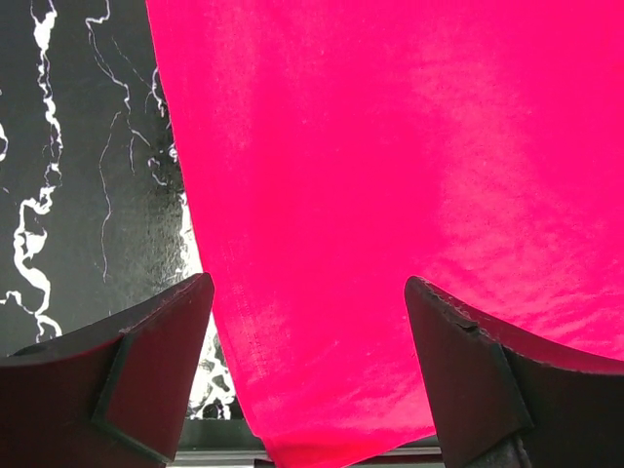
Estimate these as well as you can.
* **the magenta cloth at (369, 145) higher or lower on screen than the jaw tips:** higher
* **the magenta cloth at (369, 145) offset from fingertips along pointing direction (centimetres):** 17
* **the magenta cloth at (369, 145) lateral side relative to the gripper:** right
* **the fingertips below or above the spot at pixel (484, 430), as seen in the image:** above
